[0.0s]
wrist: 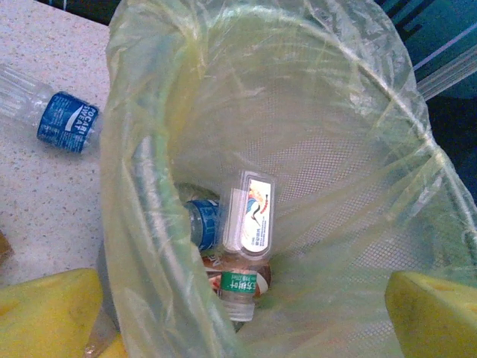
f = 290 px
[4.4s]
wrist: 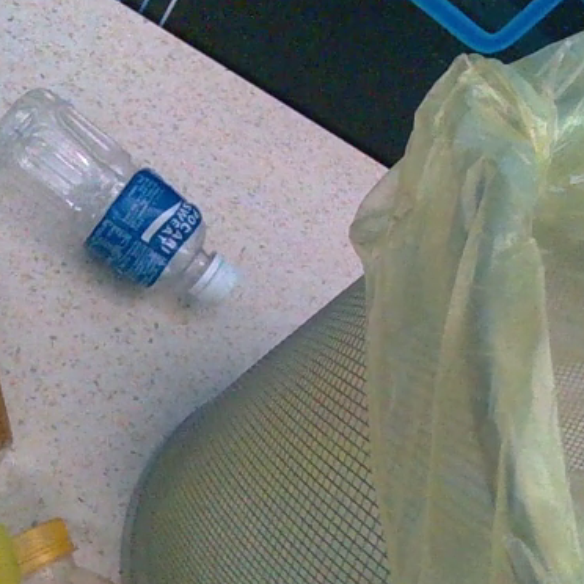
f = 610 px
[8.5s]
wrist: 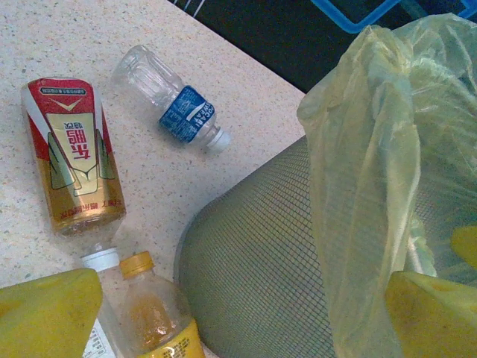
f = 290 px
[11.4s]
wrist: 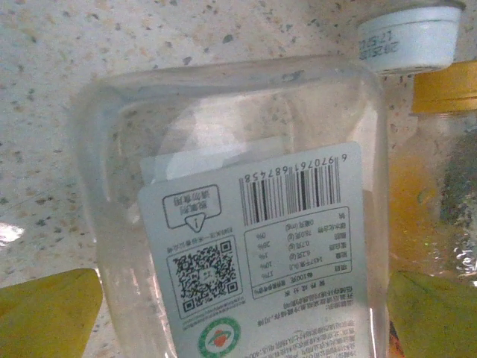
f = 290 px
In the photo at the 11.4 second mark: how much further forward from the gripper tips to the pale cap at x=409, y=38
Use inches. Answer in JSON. {"value_in": 1.3}
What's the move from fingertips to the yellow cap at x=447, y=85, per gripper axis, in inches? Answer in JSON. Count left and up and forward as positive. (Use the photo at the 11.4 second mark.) {"left_in": -3.0, "up_in": 2.2, "forward_in": 1.7}
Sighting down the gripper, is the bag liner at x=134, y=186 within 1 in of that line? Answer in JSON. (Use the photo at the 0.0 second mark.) {"value": false}
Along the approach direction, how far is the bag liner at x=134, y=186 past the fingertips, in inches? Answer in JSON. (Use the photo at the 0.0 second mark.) {"value_in": 0.3}
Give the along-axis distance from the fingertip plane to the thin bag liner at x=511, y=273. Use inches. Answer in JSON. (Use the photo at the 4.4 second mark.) {"value_in": 1.8}
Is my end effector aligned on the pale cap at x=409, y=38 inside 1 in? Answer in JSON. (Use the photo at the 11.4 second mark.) {"value": false}
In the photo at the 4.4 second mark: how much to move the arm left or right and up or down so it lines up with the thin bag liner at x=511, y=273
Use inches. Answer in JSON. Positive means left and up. {"left_in": -1.5, "up_in": 1.1}
